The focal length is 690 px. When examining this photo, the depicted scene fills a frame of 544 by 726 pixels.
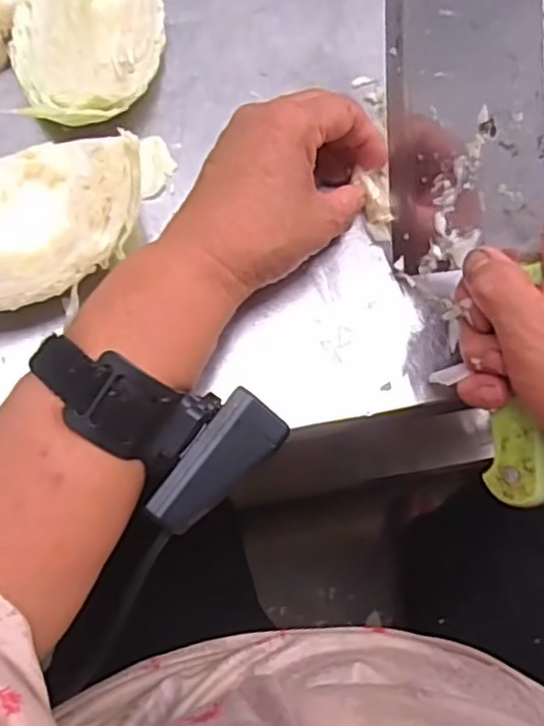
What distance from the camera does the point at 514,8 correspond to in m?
0.319

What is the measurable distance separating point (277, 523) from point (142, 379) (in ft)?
2.646

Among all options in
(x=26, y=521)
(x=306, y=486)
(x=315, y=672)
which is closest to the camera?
(x=26, y=521)

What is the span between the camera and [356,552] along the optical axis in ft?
3.530

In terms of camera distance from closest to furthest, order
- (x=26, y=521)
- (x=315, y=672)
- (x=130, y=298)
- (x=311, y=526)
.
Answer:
1. (x=26, y=521)
2. (x=130, y=298)
3. (x=315, y=672)
4. (x=311, y=526)

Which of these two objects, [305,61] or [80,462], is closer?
[80,462]

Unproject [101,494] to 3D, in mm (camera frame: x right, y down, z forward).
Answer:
(-70, 54, 279)

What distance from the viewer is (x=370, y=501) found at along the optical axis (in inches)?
42.44

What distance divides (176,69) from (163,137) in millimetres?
57

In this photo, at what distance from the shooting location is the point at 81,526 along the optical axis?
0.895 ft

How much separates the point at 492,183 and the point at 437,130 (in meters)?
0.044

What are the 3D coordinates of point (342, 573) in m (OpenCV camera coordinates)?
(0.109, 0.328, 1.069)

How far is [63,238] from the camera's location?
1.067 feet

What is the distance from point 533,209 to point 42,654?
285 mm

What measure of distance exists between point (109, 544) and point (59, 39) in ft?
0.922

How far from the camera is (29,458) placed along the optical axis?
0.265m

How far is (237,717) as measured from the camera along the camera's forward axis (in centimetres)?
33.6

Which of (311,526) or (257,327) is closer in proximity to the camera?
(257,327)

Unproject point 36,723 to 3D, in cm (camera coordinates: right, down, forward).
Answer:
(-8.9, 13.6, 25.2)

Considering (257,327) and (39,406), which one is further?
(257,327)

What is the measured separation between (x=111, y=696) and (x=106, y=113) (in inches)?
14.76

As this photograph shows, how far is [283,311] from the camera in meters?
0.367

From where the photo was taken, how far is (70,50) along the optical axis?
37.8 centimetres
